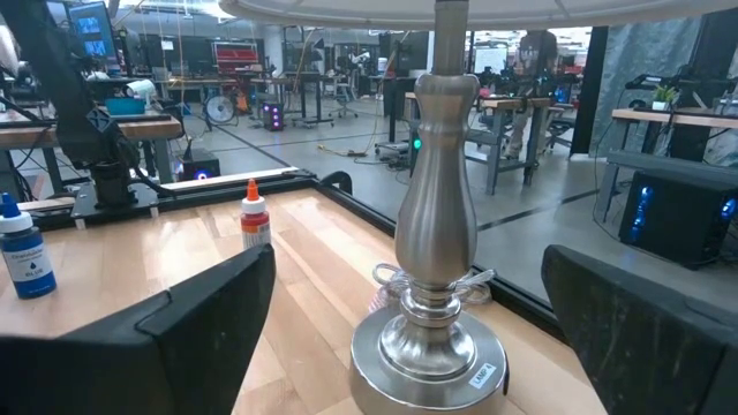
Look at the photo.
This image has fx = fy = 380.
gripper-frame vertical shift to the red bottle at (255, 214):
down 113 millimetres
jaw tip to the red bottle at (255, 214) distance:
376 millimetres
